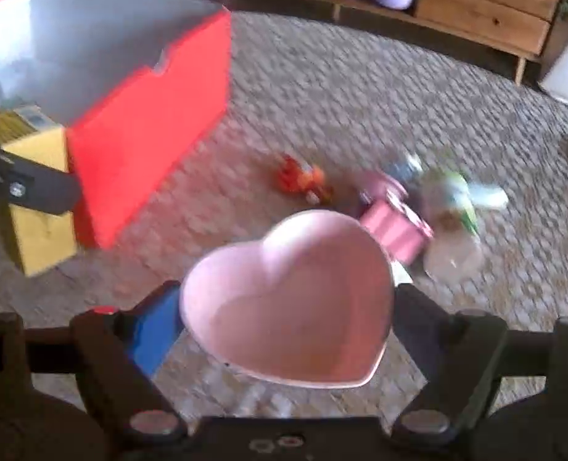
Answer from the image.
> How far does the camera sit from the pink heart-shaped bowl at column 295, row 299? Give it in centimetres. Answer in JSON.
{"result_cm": 14.5}
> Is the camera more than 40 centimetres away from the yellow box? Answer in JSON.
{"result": false}
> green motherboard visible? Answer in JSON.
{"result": false}
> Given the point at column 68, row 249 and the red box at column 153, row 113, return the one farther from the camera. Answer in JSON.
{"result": "red box at column 153, row 113"}
